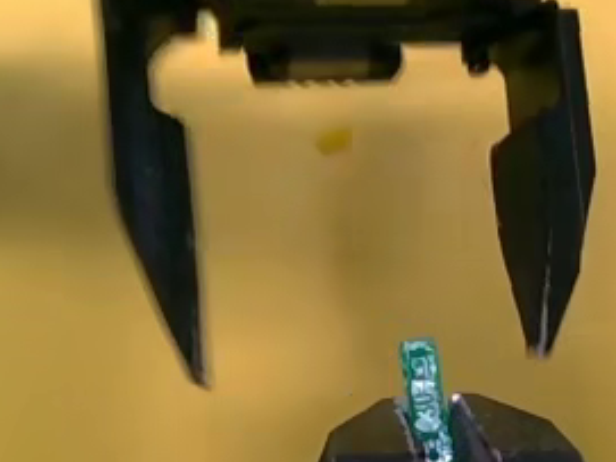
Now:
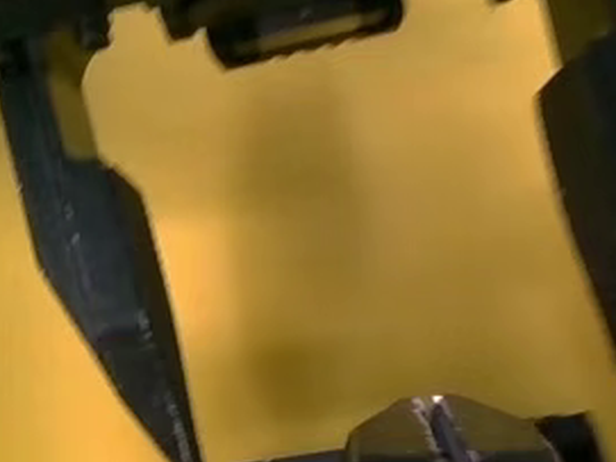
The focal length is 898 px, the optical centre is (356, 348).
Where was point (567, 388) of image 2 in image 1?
out of view
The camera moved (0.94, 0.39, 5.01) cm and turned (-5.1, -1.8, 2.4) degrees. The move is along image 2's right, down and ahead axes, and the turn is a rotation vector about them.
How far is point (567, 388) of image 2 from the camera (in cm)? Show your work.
Match in image 1: out of view, so can't triangulate
Depth by eye ≈ 16.7 cm
